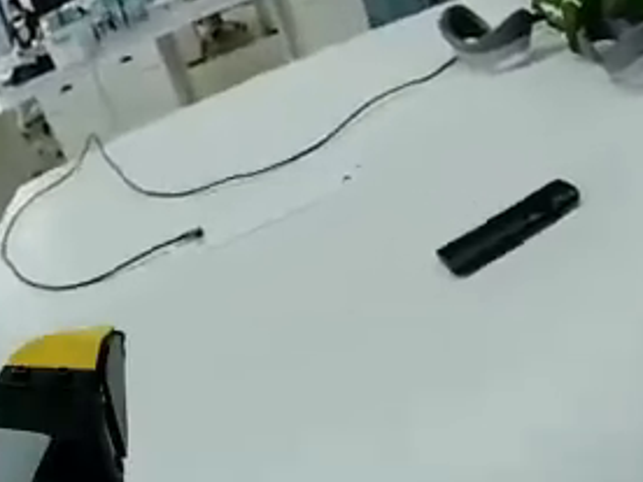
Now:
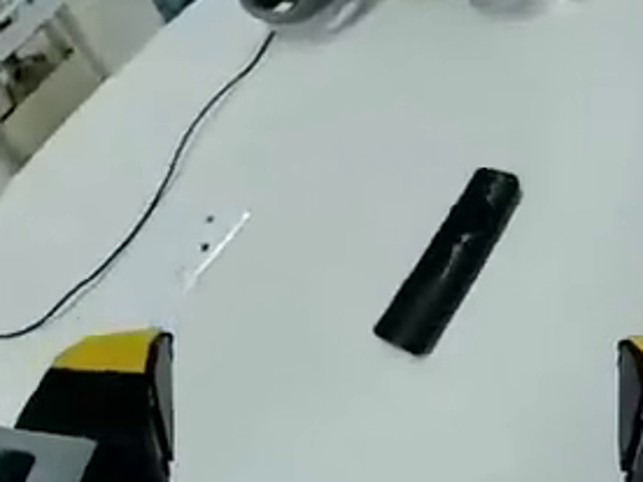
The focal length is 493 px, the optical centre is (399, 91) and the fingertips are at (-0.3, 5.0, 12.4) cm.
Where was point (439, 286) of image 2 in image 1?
[496, 239]
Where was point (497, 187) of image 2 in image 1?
[564, 195]
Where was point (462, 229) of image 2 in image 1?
[530, 210]
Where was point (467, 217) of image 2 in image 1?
[535, 205]
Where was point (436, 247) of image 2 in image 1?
[505, 216]
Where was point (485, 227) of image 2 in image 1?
[545, 214]
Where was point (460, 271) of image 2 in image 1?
[513, 234]
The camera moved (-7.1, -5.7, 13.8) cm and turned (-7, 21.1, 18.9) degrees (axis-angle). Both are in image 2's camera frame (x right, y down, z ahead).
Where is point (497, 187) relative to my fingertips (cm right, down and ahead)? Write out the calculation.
Match in image 1: (564, 195)
Lens distortion: too large to triangulate
Estimated depth: about 35.4 cm
Right of the camera: about 7.2 cm
Down from the camera: about 7.1 cm
Offset = (right, down, depth) - fingertips = (7.2, 7.1, 35.4) - (-0.3, 5.0, 12.4) = (7.5, 2.1, 23.0) cm
Would closing now pinch that exact spot? no
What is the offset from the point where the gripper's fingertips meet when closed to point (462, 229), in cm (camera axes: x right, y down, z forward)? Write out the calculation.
Match in image 1: (530, 210)
Lens distortion: small
With the camera's turn undone = (530, 210) rotated by (7, -21.1, -18.9) degrees = (368, 128)
Disparity in y = 128 - 229 = -101 px
Pixels from centre = 128 - 91 = 37 px
Depth = (focal length * move down - pixels from centre * move ahead) / disparity = (493 * (-5.7) - 37 * 13.8) / (-101) = (-2810.1 - 510.6) / (-101) = -3320.7 / (-101) = 32.9 cm
Right of the camera: about 4.3 cm
Down from the camera: about 9.5 cm
Offset = (right, down, depth) - fingertips = (4.3, 9.5, 32.9) - (-0.3, 5.0, 12.4) = (4.6, 4.5, 20.5) cm
Would closing now pinch that exact spot? no
